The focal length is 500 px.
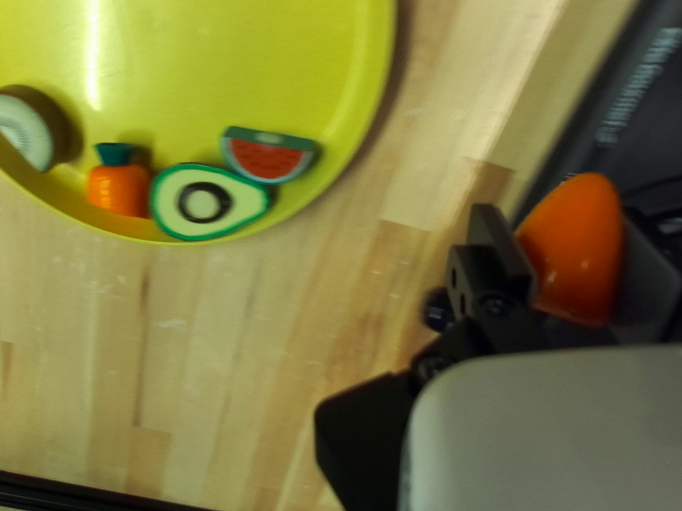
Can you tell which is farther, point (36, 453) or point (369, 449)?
point (36, 453)

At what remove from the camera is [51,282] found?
0.364 meters

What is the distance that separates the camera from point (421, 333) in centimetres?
37.4

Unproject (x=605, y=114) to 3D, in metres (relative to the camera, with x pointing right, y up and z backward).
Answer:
(0.125, 0.067, -0.237)

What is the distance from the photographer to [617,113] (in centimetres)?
23.4

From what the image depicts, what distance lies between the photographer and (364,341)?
0.380 m

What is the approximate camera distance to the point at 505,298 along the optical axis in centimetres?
11.3

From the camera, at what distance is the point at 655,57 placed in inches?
8.69

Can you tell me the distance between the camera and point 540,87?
285 mm

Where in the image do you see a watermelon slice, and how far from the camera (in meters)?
(269, 159), 0.287 meters

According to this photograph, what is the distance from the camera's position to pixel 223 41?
0.277 meters

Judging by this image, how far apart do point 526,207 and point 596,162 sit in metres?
0.041

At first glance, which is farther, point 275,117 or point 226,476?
point 226,476

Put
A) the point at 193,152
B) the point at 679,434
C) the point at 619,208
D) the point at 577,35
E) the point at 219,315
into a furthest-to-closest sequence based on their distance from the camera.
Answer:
1. the point at 219,315
2. the point at 193,152
3. the point at 577,35
4. the point at 619,208
5. the point at 679,434

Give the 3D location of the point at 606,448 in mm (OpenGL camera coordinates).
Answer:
(34, -24, -63)

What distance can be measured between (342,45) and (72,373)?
1.074 ft

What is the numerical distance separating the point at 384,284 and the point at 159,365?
7.55 inches

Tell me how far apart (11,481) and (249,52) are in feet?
1.458
